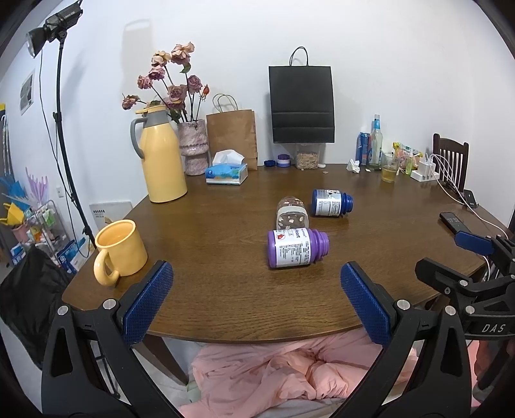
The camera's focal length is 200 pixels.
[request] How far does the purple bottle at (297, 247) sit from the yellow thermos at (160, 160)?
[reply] 47.5cm
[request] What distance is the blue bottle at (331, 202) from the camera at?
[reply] Depth: 43.5cm.
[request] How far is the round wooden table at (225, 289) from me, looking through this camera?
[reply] Somewhere near 29.1cm.
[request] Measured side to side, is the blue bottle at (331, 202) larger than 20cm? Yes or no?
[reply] no
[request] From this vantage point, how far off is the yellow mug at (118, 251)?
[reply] Estimated at 28.4cm.
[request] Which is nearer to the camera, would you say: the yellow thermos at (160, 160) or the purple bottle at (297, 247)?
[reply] The purple bottle is the nearer one.
